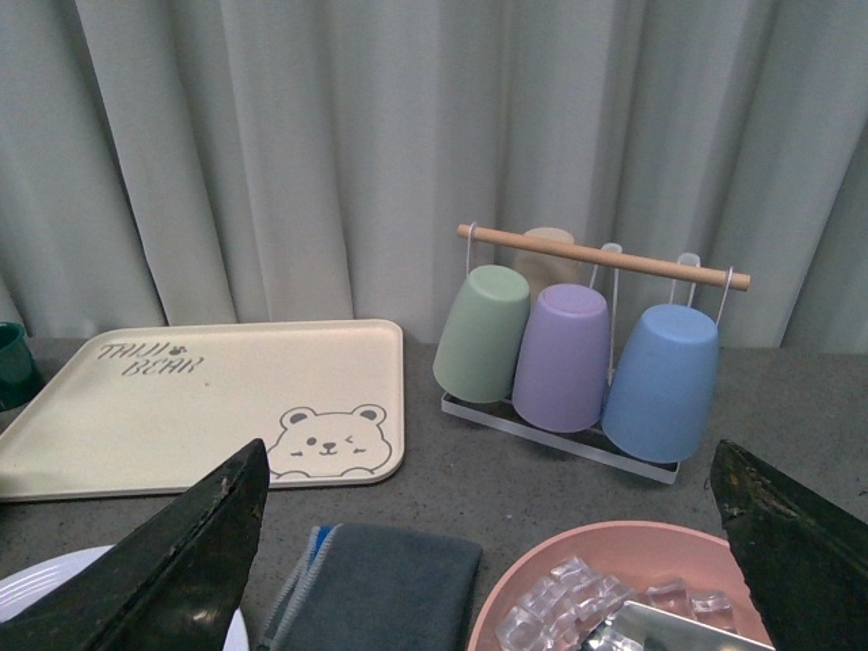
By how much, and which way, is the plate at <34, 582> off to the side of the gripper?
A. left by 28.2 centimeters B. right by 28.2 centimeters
A
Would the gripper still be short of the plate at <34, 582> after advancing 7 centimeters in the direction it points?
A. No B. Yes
B
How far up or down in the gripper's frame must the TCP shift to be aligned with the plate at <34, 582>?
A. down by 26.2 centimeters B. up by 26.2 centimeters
A
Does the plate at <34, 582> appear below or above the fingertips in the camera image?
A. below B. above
A
